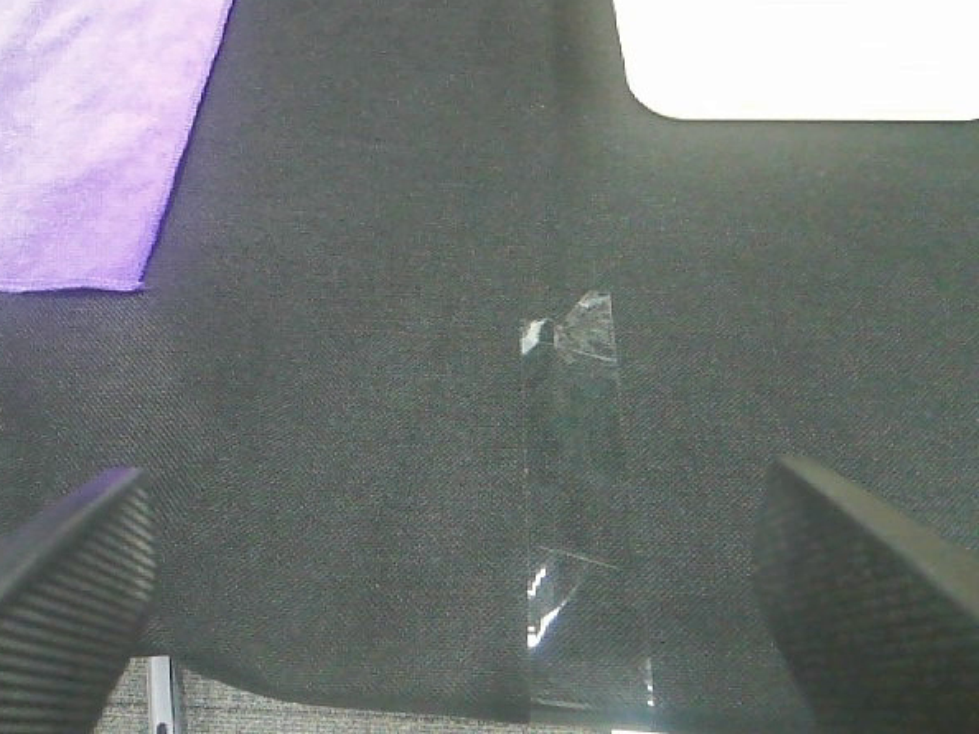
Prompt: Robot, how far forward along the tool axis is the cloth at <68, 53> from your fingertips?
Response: 39.5 centimeters.

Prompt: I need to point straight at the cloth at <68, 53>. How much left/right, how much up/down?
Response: Left 20.9 centimeters, up 4.0 centimeters.

